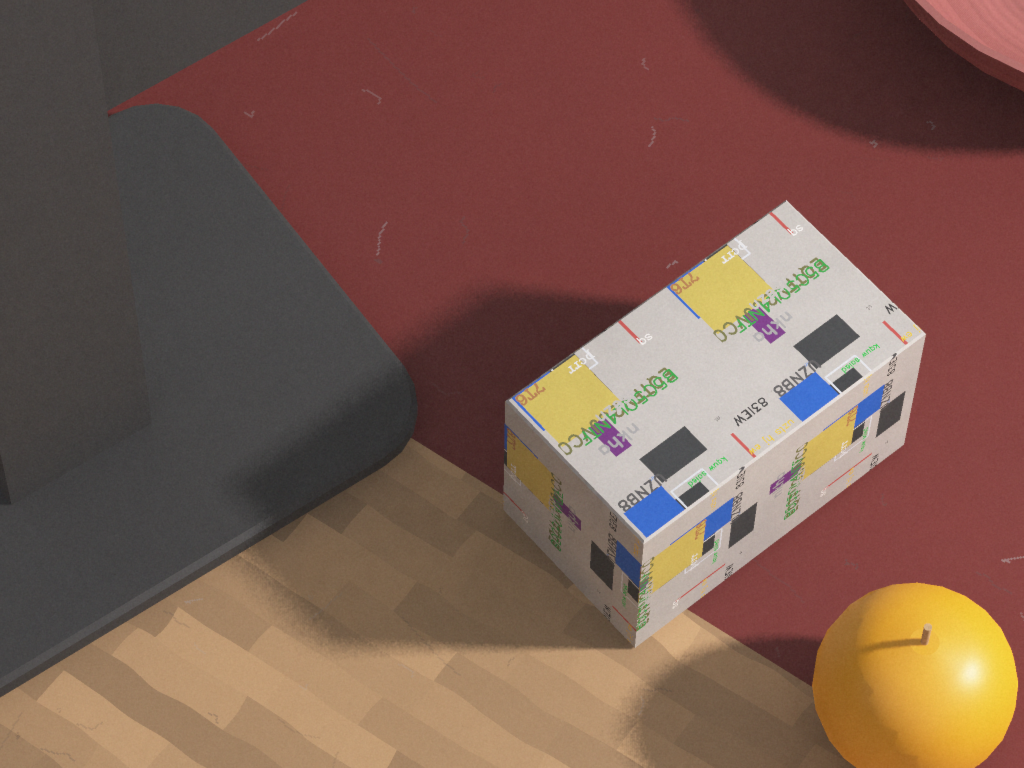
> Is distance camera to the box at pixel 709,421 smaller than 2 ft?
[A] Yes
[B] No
B
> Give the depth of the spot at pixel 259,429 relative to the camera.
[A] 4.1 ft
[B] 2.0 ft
A
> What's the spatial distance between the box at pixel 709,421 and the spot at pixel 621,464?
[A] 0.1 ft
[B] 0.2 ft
A
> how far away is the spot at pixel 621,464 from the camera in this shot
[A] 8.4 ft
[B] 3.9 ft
B
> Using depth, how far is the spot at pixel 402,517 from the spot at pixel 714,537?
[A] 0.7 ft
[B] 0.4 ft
B
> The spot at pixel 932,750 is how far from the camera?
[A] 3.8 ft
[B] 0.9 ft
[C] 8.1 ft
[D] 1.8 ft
A
